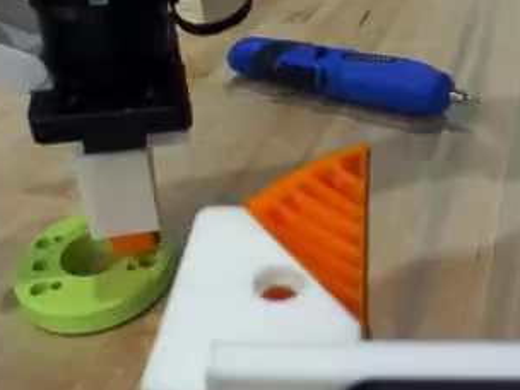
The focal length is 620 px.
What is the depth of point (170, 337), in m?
0.12
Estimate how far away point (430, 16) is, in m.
0.70
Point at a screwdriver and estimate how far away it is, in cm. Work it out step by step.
Pixel: (368, 79)
Opposite edges: (230, 51), (467, 99)
Apparent size = √((467 − 230)² + (99 − 51)²) = 242 px
Physical size ≈ 21.4 cm
Depth = focal length × physical size ÷ apparent size = 620 × 21.4 ÷ 242 = 54.8 cm
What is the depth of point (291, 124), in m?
0.51
